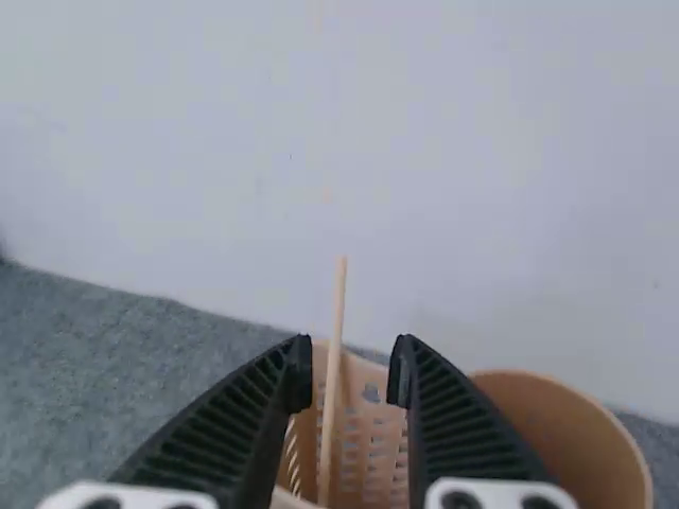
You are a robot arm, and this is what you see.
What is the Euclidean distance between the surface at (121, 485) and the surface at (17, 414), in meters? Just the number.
0.377
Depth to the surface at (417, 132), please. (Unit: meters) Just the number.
0.293
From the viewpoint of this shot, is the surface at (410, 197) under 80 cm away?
yep
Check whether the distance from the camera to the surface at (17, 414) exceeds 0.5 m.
nope
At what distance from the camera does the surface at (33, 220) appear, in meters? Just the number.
0.467
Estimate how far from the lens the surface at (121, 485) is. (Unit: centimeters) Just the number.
7.4
